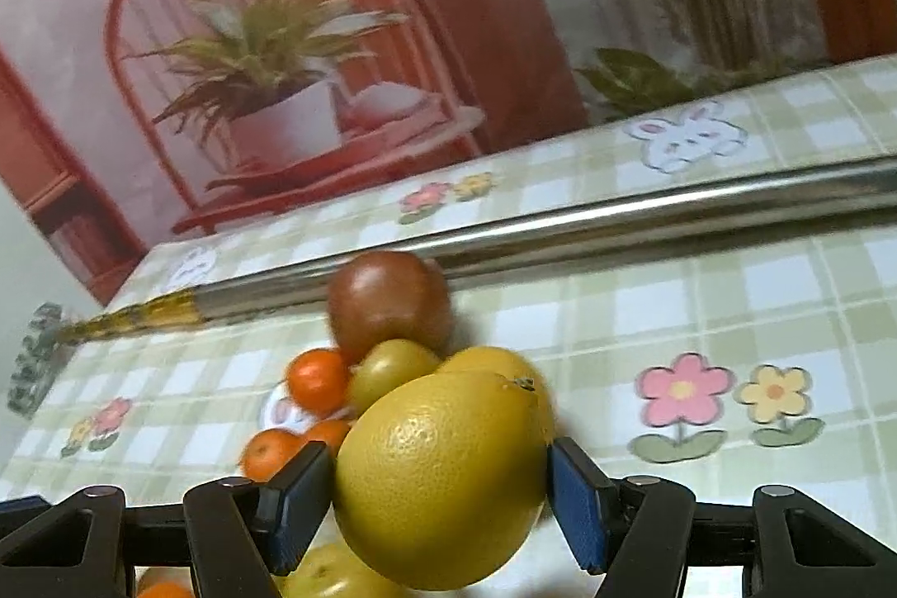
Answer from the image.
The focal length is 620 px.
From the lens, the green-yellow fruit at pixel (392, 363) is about 0.27 meters away.
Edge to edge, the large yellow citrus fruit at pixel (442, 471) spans 0.05 meters.
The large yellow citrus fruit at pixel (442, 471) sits 0.12 meters from the camera.
